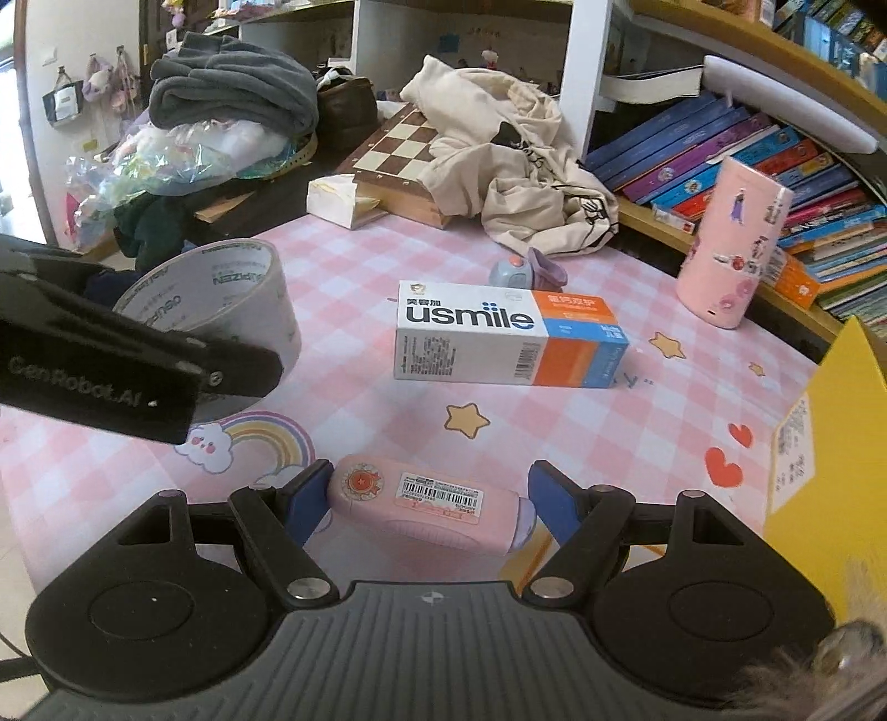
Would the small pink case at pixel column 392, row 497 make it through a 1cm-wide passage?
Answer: No
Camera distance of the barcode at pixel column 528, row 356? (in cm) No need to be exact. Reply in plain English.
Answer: In camera coordinates, the barcode at pixel column 528, row 356 has a depth of 24cm.
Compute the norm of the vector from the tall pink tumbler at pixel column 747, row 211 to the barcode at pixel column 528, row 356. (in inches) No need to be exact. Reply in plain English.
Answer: The 3D distance between the tall pink tumbler at pixel column 747, row 211 and the barcode at pixel column 528, row 356 comes to 10in.
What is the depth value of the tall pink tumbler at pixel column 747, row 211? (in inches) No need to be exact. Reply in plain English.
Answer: Measured from the camera, the tall pink tumbler at pixel column 747, row 211 is 10in away.
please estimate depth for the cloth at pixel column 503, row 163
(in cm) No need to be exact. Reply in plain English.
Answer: The distance from the camera to the cloth at pixel column 503, row 163 is 37cm.
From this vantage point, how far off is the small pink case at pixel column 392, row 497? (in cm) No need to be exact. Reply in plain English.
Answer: The camera sees the small pink case at pixel column 392, row 497 at a depth of 12cm.
